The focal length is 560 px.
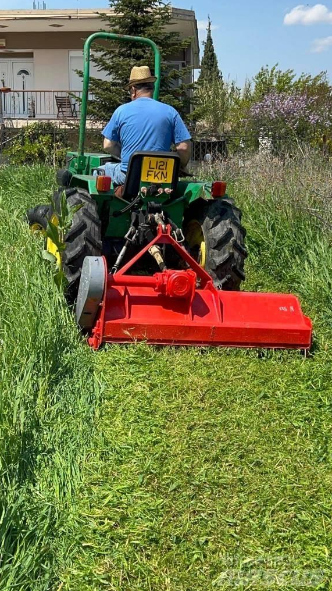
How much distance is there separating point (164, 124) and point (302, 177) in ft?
10.3

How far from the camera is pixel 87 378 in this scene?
333 centimetres

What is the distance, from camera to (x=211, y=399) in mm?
3270

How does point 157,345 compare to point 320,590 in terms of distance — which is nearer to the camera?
point 320,590

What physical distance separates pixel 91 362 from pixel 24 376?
0.61m

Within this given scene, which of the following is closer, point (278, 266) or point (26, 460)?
point (26, 460)

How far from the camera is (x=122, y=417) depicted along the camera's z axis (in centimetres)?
301

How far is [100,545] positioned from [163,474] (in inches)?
19.9

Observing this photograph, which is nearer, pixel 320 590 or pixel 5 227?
pixel 320 590

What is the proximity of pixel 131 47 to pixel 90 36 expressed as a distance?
8520 mm

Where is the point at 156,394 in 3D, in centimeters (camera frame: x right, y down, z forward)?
(-6, 58, 327)

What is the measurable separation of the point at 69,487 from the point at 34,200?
17.7 ft

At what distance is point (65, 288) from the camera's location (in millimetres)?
4093

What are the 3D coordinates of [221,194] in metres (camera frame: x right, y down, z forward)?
(0.44, -0.80, 4.45)

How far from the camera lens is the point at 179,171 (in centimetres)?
461

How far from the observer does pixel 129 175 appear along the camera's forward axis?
13.2 ft

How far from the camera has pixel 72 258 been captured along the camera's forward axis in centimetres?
402

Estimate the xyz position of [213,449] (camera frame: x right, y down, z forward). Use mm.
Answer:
(242, 781, 2834)

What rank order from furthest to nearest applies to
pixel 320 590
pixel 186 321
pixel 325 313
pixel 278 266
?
1. pixel 278 266
2. pixel 325 313
3. pixel 186 321
4. pixel 320 590

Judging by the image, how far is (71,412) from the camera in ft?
9.84

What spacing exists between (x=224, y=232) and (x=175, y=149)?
31.7 inches

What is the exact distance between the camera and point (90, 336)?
383 cm

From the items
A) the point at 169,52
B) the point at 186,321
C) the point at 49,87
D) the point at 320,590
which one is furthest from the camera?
the point at 49,87
